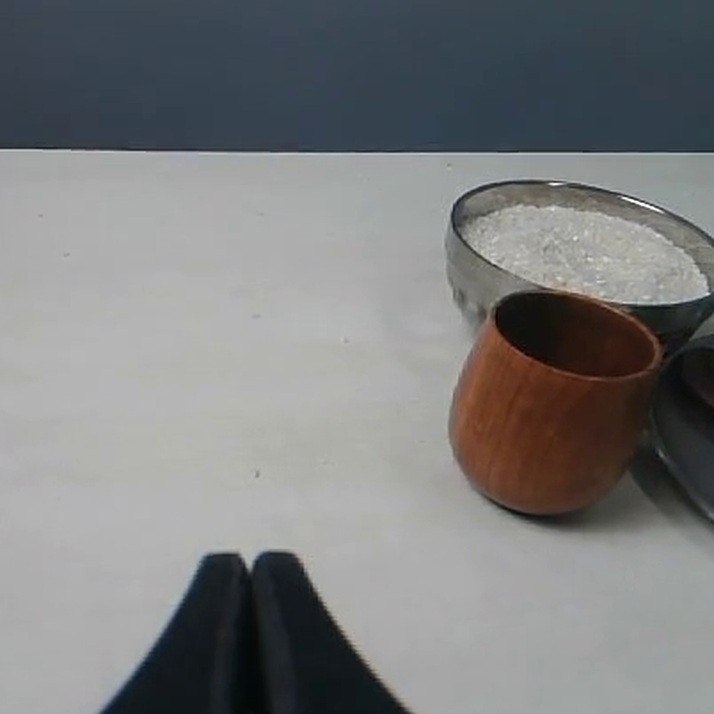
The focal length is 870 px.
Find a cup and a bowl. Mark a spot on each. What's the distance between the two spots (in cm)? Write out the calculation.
Cup: pixel (551, 400), depth: about 32.6 cm
Bowl: pixel (480, 283), depth: about 42.3 cm
Difference in the image plane: about 5.5 cm
Depth difference = 42.3 - 32.6 = 9.7 cm
Straight-line distance = sqrt(difference in the image plane^2 + depth difference^2) = sqrt(5.5^2 + 9.7^2) = 11.2 cm
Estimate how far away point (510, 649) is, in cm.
31.4
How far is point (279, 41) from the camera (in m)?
0.76
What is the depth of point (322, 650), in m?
0.09
